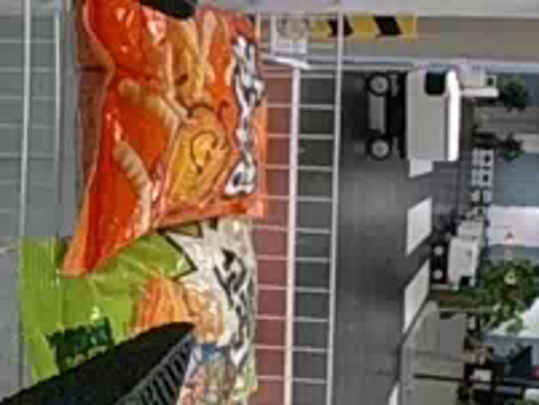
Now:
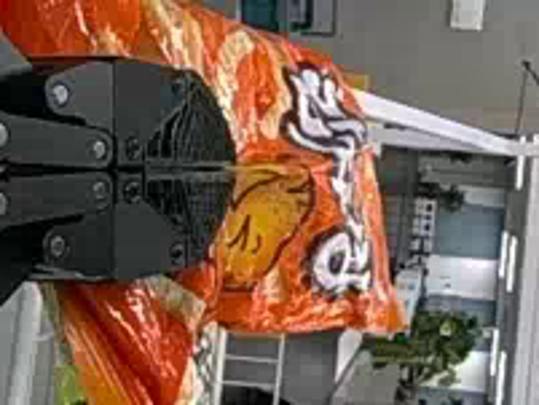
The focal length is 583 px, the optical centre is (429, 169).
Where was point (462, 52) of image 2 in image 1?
out of view
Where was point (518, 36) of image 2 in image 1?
out of view
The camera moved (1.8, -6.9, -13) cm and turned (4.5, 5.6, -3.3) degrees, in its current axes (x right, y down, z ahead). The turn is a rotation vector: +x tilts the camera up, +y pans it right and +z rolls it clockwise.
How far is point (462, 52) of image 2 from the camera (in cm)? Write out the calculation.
Same point in image 1: out of view, so can't triangulate
Depth ≈ 227.7 cm
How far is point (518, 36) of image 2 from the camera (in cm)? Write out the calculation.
Same point in image 1: out of view, so can't triangulate
Depth ≈ 227.0 cm
